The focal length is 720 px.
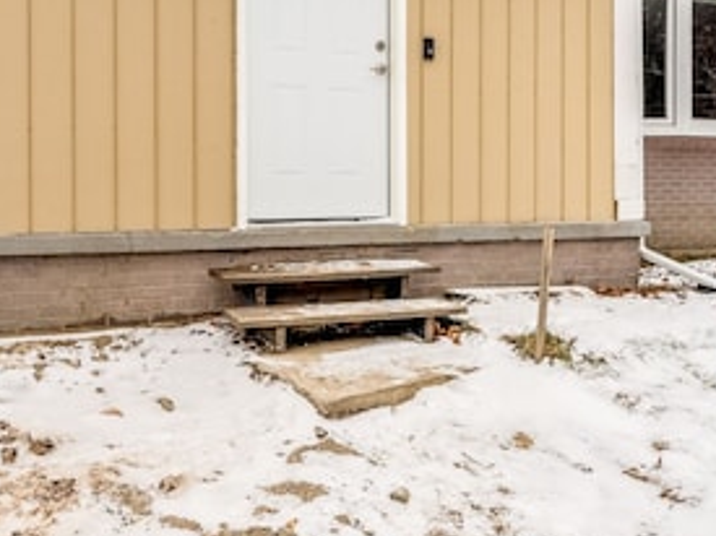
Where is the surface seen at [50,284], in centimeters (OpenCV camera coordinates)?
(-149, 9, 325)

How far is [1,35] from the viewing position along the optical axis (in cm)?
303

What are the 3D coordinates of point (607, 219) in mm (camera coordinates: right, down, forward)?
(1540, -343, 5087)

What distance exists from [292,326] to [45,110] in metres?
1.57

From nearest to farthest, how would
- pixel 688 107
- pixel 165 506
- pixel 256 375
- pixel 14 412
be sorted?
pixel 165 506
pixel 14 412
pixel 256 375
pixel 688 107

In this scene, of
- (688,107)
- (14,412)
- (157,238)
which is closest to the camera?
(14,412)

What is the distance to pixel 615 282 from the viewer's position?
512 cm

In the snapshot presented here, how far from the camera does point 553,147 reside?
484 cm

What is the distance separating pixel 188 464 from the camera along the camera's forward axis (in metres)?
2.19

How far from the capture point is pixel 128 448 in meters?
2.26

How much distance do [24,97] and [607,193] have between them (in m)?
3.72

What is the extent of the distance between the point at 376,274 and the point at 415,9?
1.65 metres

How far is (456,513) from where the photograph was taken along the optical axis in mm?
2150

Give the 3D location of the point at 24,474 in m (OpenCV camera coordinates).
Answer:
(-0.98, 0.61, 2.02)

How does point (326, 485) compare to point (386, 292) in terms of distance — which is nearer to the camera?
point (326, 485)

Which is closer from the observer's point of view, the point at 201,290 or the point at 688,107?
the point at 201,290

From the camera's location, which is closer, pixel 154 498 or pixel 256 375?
pixel 154 498

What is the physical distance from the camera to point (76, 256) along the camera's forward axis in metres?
3.30

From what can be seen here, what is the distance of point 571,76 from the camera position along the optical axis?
486cm

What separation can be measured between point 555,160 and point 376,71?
1.38 m

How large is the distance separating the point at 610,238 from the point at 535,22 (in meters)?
1.47

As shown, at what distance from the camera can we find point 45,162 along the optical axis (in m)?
3.20

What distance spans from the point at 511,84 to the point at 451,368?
2.24 meters
